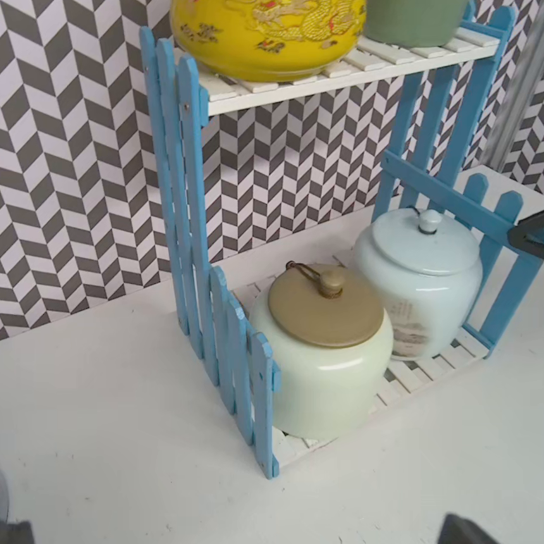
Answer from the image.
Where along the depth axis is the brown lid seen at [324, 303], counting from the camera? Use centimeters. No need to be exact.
It's roughly 36 cm from the lens.
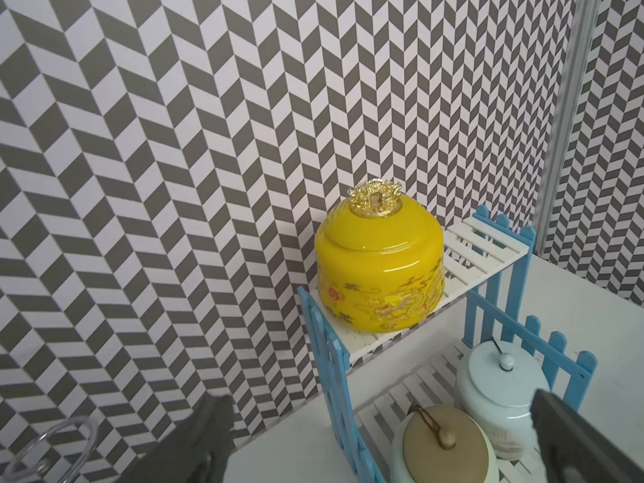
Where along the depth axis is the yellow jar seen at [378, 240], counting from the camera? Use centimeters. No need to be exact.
It's roughly 27 cm from the lens.
